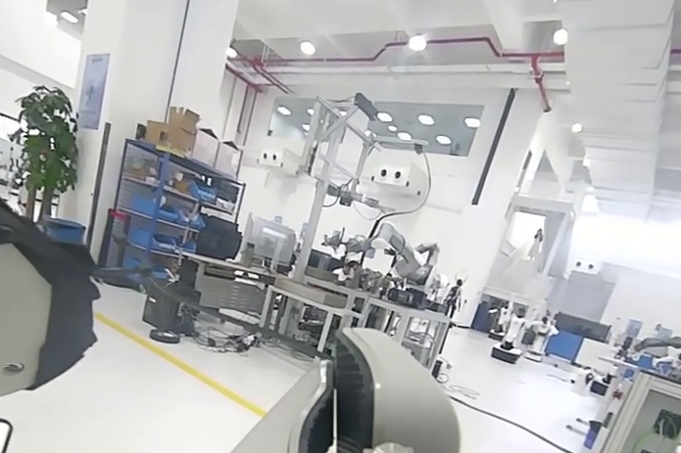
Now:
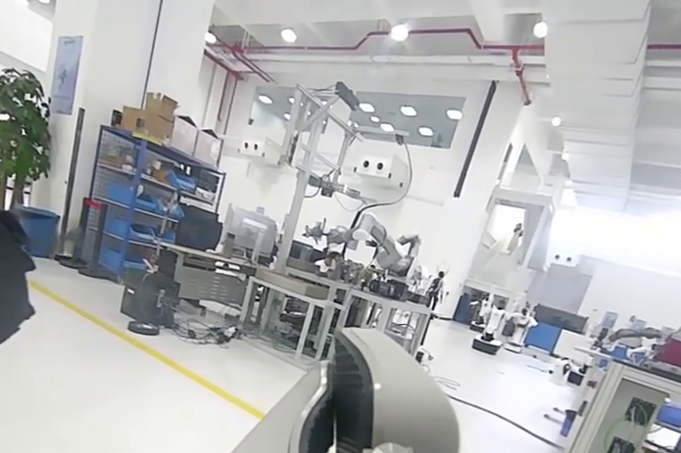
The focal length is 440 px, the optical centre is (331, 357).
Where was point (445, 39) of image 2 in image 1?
[463, 48]
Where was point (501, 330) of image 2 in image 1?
[520, 338]
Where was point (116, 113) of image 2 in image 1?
[140, 126]
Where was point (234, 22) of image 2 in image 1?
[254, 37]
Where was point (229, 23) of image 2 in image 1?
[250, 38]
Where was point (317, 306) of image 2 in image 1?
[336, 315]
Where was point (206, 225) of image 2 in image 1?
[226, 235]
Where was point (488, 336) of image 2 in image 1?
[507, 344]
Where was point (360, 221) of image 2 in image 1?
[378, 230]
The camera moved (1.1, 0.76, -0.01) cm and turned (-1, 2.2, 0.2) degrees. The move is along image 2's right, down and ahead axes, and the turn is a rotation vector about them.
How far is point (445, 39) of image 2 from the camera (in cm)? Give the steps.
Match in image 1: (463, 48)
Lens distortion: small
Without the rotation = (463, 48) rotated by (1, -2.2, -0.2) degrees = (445, 39)
Shift in x = 445 − 445 = 0 px, too small to triangulate
Depth by eye ≈ 588.3 cm
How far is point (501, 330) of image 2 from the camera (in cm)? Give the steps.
Match in image 1: (520, 338)
Lens distortion: small
Without the rotation = (520, 338) rotated by (1, -2.2, -0.2) degrees = (500, 330)
Shift in x = 500 − 501 = -1 px, too small to triangulate
Depth by eye ≈ 695.4 cm
